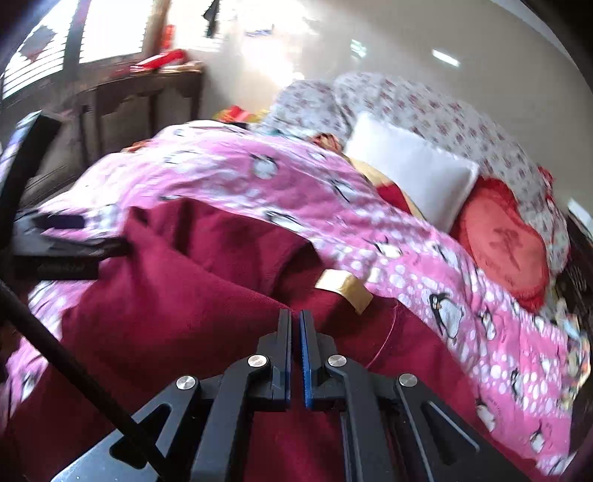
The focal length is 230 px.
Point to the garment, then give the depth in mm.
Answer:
(184, 297), 126 mm

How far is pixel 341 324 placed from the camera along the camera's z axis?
5.59 inches

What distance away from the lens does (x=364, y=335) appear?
139 millimetres

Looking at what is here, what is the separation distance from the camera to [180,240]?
16.8 cm

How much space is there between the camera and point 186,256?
16.4cm

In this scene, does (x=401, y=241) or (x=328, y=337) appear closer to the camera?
(x=328, y=337)

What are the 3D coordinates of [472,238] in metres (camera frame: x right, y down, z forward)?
(0.488, -0.015, 0.498)

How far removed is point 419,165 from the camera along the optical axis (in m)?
0.528

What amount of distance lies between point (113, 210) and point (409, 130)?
772 millimetres

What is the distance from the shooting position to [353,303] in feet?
0.488

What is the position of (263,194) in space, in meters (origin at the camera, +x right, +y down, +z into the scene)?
(-0.039, -0.055, 0.267)

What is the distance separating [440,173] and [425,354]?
55.4cm

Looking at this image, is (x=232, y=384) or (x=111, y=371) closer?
(x=232, y=384)

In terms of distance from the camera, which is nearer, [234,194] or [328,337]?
[328,337]

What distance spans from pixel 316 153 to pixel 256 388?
39.9 centimetres

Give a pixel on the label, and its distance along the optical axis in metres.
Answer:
[344,287], 0.149 metres

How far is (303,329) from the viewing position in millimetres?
98

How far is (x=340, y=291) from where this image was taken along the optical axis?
0.147m

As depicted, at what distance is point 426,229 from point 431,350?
10.43 inches
